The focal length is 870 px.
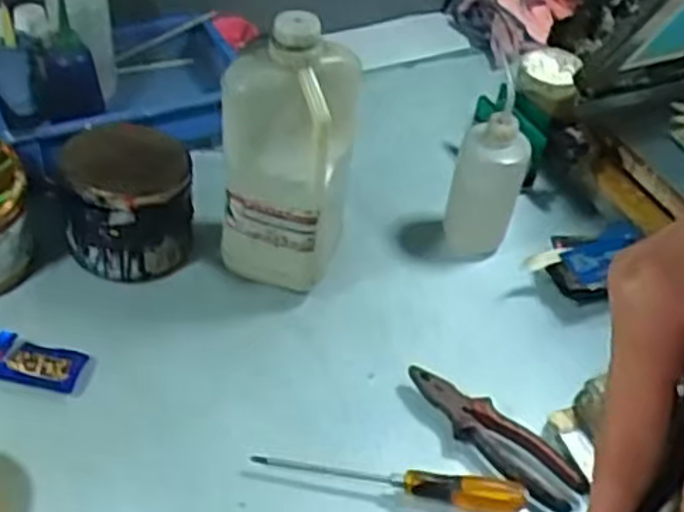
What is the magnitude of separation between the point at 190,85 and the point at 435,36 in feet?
1.358

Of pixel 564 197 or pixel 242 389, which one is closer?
pixel 242 389

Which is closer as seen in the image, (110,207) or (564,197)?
(110,207)

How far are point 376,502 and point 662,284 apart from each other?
56.7 cm

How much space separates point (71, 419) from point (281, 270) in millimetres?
258

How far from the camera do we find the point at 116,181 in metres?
0.869

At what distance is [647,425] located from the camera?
266 mm

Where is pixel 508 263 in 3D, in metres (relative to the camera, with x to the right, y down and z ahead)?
(0.192, 0.009, 1.005)

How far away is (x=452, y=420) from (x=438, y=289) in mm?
184

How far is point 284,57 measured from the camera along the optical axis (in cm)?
78.4

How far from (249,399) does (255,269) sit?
0.164m

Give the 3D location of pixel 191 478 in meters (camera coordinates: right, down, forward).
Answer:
(-0.134, 0.198, 0.773)

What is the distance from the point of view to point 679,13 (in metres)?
0.902

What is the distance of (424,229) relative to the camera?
1.040 m

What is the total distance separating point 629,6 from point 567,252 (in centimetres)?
34.8

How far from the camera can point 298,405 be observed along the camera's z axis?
836mm

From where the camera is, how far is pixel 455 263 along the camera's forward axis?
1002mm

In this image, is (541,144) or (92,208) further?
(541,144)

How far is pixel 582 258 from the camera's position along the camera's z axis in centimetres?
94.7

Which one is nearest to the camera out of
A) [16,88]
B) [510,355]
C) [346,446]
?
[346,446]

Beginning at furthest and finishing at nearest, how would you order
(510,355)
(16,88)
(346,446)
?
1. (16,88)
2. (510,355)
3. (346,446)

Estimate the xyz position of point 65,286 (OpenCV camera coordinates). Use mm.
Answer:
(-297, 33, 937)

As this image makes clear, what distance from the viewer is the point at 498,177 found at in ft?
3.064
